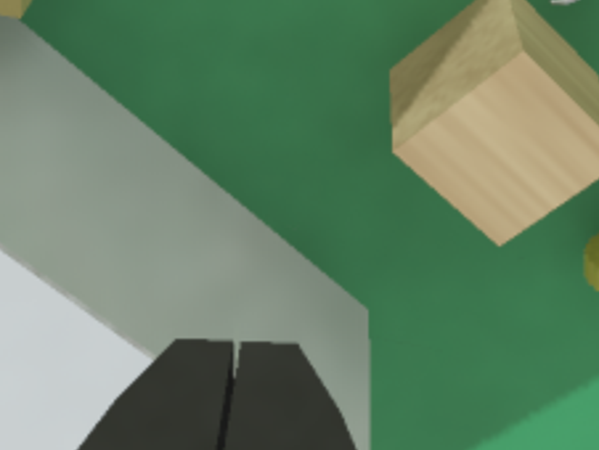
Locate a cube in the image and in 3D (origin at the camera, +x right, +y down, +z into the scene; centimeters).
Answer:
(502, 115), at (4.3, -2.3, 21.8)

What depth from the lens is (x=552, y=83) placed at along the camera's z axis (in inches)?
8.37

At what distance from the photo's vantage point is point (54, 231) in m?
0.218

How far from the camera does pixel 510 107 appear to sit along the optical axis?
21.7cm

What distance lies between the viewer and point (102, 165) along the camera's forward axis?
0.796 feet

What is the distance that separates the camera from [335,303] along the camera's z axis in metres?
0.289

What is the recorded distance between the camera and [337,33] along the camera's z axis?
0.248 meters

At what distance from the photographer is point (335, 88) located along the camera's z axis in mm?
258
